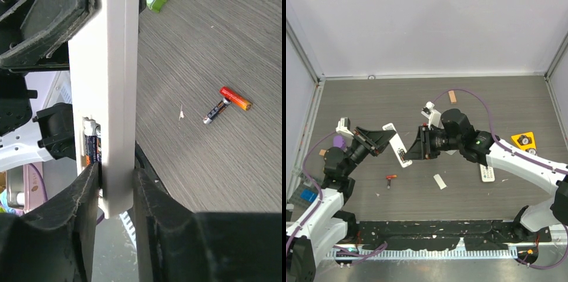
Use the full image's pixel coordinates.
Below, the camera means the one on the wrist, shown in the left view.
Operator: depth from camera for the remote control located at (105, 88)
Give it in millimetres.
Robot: approximately 116 millimetres
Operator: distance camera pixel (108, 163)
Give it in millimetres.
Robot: approximately 134 millimetres
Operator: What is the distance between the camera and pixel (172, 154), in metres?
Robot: approximately 0.400 metres
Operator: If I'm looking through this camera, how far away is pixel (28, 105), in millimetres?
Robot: approximately 283 millimetres
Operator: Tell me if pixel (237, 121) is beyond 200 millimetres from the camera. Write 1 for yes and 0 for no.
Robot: 1
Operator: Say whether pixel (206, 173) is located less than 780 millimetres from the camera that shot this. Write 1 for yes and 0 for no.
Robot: 1
